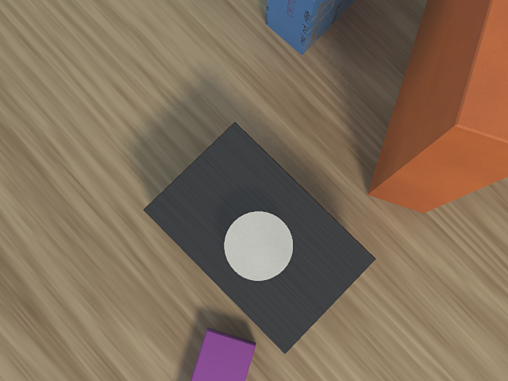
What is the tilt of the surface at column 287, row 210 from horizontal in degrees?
0
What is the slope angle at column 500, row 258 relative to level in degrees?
0
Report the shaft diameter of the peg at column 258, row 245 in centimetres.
3
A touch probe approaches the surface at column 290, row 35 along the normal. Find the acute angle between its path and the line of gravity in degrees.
90
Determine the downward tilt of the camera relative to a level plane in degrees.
80
